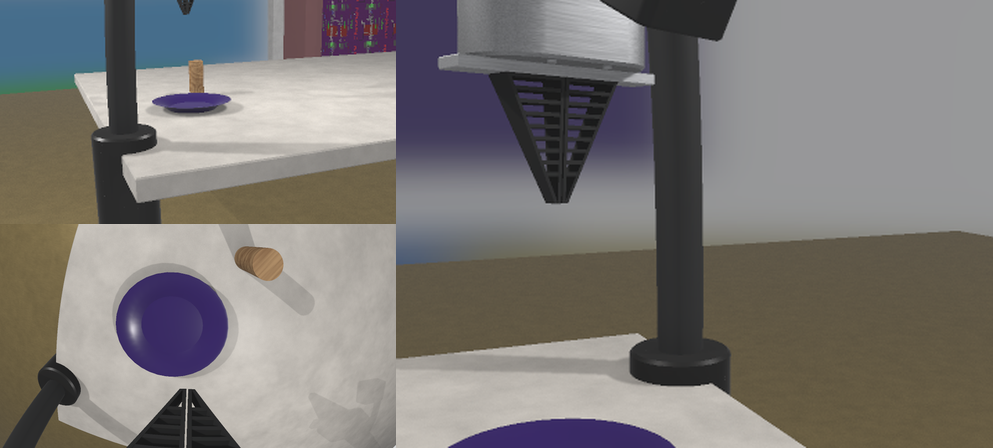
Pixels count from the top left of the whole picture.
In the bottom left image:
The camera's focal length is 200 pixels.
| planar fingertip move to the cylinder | 65 mm right / 59 mm up. |
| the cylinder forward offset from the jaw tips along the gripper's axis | 104 mm. |
